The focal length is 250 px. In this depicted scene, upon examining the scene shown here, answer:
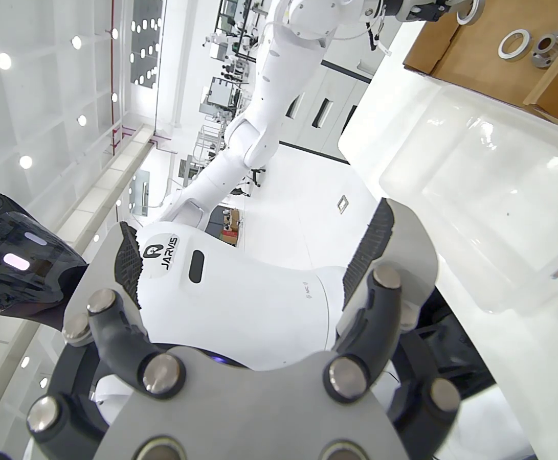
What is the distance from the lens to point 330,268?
605 mm

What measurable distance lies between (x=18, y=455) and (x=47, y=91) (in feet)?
18.031

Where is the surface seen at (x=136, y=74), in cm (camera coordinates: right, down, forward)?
(-312.9, -336.7, 474.3)

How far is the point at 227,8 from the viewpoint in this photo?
3.917 meters

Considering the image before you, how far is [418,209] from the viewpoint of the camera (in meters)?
0.521

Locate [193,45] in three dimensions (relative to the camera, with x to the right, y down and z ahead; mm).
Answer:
(-1700, -3588, 4308)

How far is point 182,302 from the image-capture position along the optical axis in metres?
0.381

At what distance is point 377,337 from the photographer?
0.220 ft

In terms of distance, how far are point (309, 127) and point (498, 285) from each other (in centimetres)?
86.9

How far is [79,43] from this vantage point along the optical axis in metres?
3.476

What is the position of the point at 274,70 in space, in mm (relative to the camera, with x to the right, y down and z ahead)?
(-10, -270, 393)

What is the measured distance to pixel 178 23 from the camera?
408.6 centimetres

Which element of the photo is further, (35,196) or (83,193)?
(83,193)

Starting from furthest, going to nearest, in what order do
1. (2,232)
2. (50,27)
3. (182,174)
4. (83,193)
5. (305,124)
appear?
1. (182,174)
2. (83,193)
3. (50,27)
4. (305,124)
5. (2,232)

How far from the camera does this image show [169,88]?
4796mm

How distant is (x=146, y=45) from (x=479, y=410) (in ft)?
21.532

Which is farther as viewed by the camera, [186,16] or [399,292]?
[186,16]

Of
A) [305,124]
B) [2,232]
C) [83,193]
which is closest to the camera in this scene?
[2,232]

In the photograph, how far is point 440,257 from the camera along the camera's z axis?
1.504ft

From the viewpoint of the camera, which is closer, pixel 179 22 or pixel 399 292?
pixel 399 292

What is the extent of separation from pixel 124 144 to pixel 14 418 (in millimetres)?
5199

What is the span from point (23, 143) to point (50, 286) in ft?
14.950

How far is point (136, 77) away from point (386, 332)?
6594 millimetres
